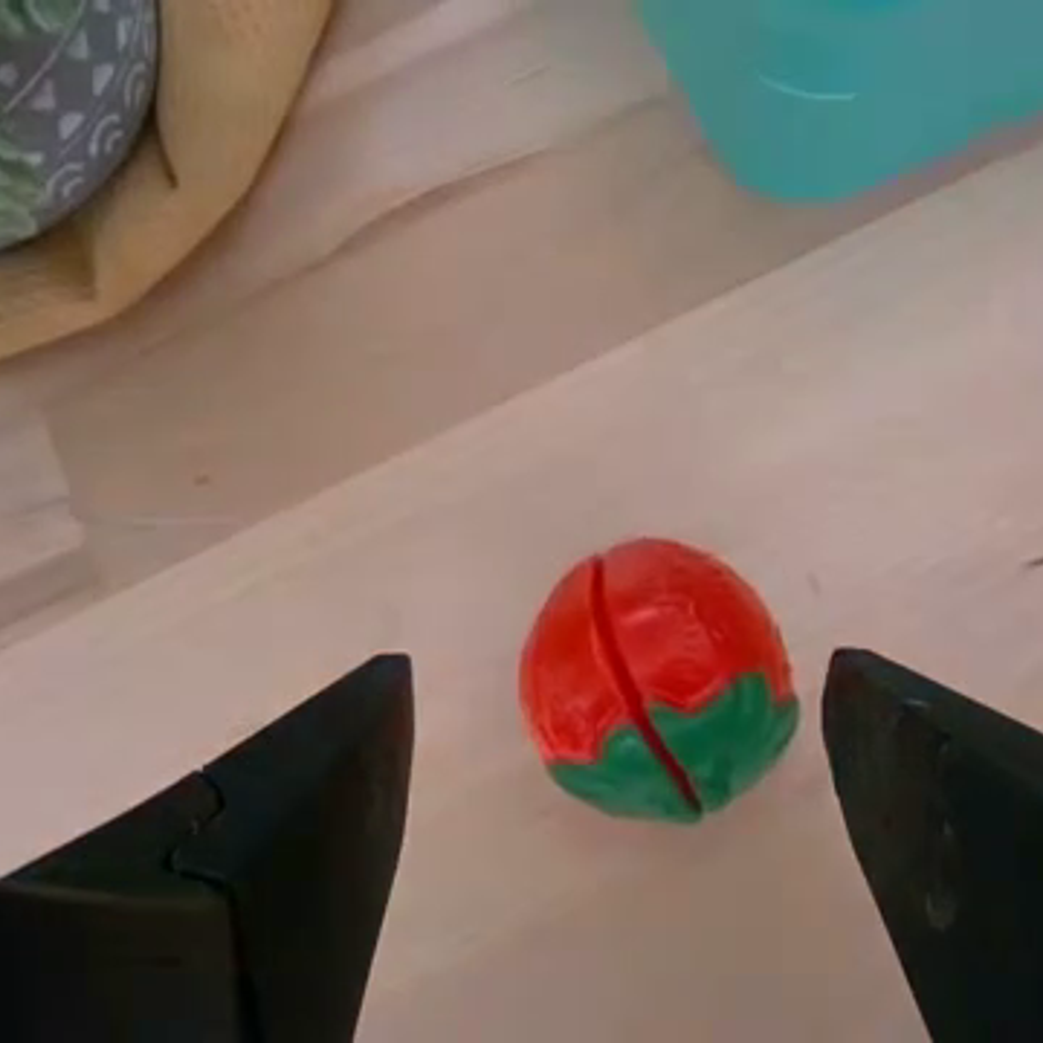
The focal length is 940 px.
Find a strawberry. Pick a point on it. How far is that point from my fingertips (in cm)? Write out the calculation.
Where the fingertips would meet: at (600, 695), depth: about 11.0 cm
Strawberry: at (656, 676), depth: about 14.3 cm
Forward = object depth - fingertip depth = 14.3 - 11.0 = 3.3 cm
Right of the fingertips: about 1.2 cm
Down from the fingertips: about 0.3 cm
Total distance = sqrt(forward^2 + right^2 + down^2) = sqrt(3.3^2 + 1.2^2 + 0.3^2) = 3.5 cm
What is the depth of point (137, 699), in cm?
19.2
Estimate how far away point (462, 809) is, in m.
0.182
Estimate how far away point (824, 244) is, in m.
0.194
